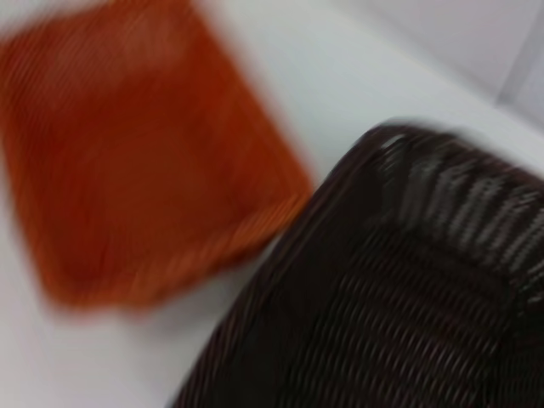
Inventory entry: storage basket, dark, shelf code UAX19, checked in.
(1) How much distance lies between the orange basket seen at (144, 153) and the brown basket seen at (400, 288), point to point?
Solution: 0.268 m
(2) Can you tell how far the brown basket seen at (400, 288) is from the camera?
Solution: 0.409 m
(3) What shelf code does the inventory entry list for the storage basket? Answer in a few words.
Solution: Shelf code UAX19
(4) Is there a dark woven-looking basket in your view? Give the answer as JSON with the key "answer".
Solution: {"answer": "yes"}
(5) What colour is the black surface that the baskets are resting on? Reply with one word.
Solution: White
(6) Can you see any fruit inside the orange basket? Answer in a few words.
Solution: No, it looks empty.
